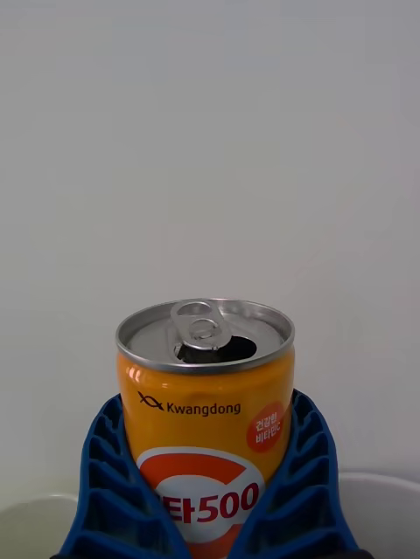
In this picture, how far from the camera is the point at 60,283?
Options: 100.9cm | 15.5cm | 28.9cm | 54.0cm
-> 28.9cm
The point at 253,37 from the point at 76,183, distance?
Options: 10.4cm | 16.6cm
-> 16.6cm
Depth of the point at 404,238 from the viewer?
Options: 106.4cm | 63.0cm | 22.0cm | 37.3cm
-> 22.0cm
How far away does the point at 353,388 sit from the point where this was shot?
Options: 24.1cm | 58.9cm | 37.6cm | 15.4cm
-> 24.1cm
